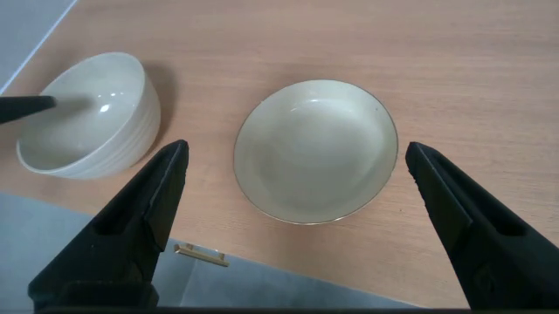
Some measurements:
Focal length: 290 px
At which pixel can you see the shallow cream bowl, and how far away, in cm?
[315, 153], 28.2 centimeters
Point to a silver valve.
I can't spot any silver valve.
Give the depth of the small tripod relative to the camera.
This image doesn't seem to have a small tripod in it.
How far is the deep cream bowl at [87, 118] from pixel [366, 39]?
about 35.4 centimeters
